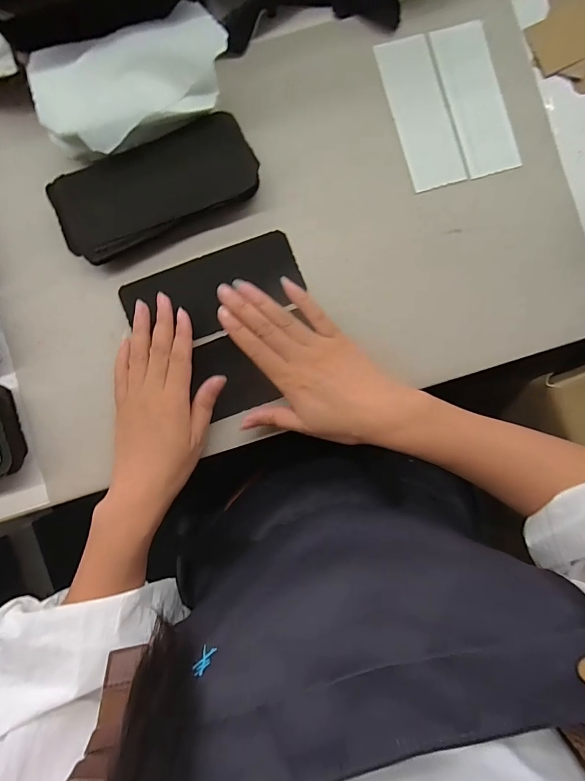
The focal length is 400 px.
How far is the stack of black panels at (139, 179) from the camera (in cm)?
36.8
